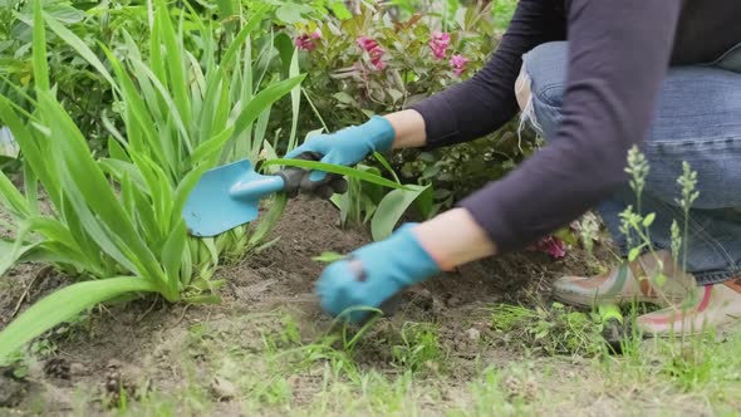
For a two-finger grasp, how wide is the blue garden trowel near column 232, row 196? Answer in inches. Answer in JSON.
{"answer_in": 3.8}
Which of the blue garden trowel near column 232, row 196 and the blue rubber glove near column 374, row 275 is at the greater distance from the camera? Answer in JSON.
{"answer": "blue garden trowel"}
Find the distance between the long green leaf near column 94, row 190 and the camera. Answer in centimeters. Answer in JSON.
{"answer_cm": 182.4}
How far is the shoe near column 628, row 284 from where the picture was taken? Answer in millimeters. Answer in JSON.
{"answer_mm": 2219}
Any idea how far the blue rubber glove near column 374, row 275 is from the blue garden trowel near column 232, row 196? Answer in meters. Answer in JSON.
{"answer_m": 0.444}
